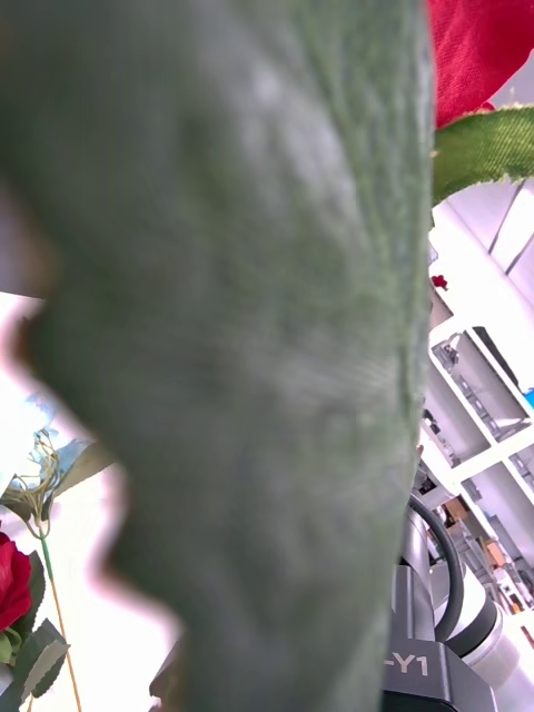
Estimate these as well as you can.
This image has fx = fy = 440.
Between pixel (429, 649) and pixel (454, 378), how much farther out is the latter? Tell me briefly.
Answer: Around 16.8 feet, I think.
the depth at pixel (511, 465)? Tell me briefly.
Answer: Depth: 15.5 feet.
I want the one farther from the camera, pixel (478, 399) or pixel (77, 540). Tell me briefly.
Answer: Pixel (478, 399) is deeper.
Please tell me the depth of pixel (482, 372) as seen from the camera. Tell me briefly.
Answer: 17.0 feet from the camera.
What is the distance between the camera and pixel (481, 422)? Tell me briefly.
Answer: The depth is 16.5 feet.
